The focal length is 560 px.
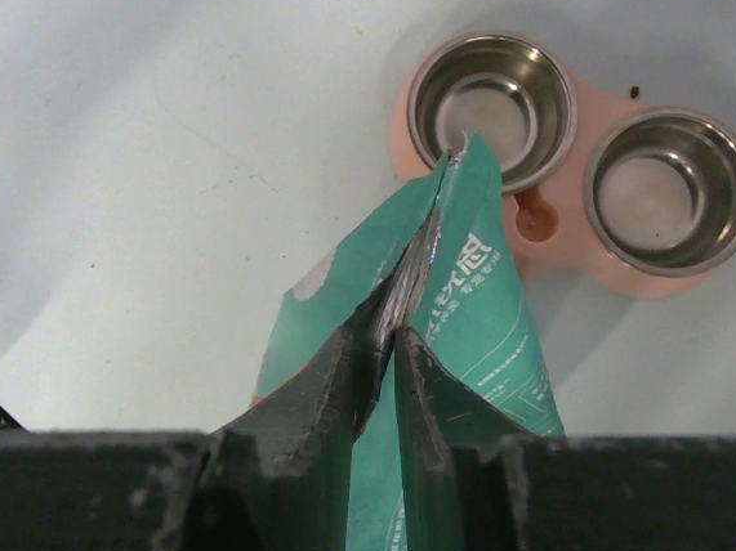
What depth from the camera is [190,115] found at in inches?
19.95

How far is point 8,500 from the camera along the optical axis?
0.033m

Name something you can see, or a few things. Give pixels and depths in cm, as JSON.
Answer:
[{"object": "pink feeder", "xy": [547, 236], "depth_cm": 43.5}]

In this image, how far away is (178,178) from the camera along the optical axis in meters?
0.505

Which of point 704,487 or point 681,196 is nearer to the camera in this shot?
point 704,487

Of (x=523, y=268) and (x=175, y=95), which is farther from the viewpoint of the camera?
(x=175, y=95)

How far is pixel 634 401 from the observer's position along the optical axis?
47.1 cm

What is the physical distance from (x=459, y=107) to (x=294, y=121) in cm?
14.7

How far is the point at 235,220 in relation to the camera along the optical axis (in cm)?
50.0

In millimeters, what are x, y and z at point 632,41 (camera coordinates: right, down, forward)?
(235, -208, 484)

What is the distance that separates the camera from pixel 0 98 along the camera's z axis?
0.519 metres

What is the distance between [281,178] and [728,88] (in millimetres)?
403

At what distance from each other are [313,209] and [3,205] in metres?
0.291

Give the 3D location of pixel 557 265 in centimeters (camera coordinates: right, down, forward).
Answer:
(15.7, -0.8, 45.8)

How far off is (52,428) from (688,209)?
23.28 inches

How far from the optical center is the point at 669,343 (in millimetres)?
471

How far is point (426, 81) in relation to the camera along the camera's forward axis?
44.8cm

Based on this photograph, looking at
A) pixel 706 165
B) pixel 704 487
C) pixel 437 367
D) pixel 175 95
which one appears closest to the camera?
pixel 704 487
